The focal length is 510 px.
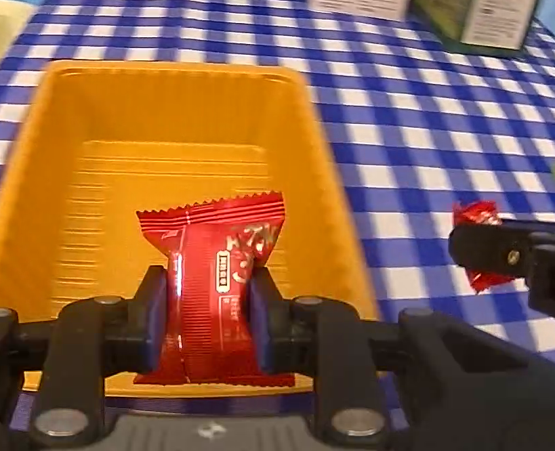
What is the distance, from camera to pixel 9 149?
38.8 cm

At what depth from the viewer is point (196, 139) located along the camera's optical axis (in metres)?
0.426

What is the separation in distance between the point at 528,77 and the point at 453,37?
0.119m

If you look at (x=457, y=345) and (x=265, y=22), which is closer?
(x=457, y=345)

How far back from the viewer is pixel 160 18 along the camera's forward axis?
569mm

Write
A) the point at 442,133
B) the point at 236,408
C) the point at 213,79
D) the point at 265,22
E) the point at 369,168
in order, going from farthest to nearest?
the point at 265,22
the point at 442,133
the point at 369,168
the point at 213,79
the point at 236,408

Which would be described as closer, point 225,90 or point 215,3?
point 225,90

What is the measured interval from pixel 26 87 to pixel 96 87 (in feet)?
0.404

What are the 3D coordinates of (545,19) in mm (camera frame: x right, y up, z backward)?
(582, 405, -895)

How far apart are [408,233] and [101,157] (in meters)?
0.259

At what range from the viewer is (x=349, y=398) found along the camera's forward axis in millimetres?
72

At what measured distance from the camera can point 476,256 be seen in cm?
20.1

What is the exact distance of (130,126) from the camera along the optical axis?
0.409m

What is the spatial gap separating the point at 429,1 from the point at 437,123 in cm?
25.1

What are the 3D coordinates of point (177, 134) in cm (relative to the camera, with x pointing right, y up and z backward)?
(-8.5, 7.7, -42.0)

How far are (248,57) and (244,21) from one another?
0.307 feet

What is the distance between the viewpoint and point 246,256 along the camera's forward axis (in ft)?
0.465

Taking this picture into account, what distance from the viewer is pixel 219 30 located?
56.7cm

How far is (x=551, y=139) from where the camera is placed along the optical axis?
519 millimetres

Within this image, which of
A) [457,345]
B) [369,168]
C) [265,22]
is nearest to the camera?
[457,345]

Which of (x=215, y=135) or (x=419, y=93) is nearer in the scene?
(x=215, y=135)

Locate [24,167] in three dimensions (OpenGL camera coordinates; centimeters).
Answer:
(-16.3, 3.5, -29.6)

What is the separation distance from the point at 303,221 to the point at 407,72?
0.304m
